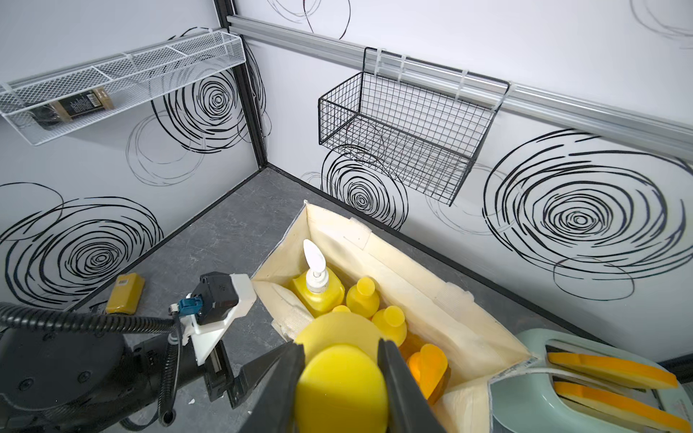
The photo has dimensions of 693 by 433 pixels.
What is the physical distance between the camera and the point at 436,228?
0.676 meters

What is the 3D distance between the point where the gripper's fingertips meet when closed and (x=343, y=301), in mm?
320

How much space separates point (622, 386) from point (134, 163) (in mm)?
991

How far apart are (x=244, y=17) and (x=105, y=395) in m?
0.770

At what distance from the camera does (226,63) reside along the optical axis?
23.86 inches

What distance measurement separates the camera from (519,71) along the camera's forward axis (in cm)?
38.0

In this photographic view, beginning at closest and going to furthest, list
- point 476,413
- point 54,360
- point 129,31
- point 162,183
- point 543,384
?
point 54,360, point 476,413, point 543,384, point 129,31, point 162,183

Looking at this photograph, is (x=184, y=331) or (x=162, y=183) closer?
(x=184, y=331)

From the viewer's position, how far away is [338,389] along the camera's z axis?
0.072m

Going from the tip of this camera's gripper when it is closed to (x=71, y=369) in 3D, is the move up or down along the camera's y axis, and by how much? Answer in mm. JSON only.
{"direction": "down", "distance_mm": 45}

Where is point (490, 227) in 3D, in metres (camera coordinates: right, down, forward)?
(0.361, 0.027, 0.579)

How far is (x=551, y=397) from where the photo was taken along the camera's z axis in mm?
344

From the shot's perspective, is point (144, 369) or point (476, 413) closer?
point (144, 369)

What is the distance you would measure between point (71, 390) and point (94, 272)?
2.178ft

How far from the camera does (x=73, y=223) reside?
1.828 ft

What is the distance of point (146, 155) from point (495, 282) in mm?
969

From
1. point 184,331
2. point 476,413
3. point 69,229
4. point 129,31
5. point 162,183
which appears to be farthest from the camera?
point 162,183

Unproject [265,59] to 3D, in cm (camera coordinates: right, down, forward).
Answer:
(-20.9, -41.6, 69.2)

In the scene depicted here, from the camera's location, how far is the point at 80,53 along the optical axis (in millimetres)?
459

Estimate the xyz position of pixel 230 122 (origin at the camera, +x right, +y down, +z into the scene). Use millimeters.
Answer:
(-351, -279, 783)

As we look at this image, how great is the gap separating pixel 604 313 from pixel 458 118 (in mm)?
516

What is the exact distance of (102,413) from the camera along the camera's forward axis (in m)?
0.199

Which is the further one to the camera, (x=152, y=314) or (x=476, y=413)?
(x=152, y=314)

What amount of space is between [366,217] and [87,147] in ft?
2.303

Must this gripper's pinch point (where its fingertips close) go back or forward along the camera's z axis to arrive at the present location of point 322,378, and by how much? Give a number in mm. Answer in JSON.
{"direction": "back", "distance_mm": 22}

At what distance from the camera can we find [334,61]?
22.10 inches

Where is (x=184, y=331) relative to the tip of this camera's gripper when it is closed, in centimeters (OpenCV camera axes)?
(-14.4, 5.0, 12.9)
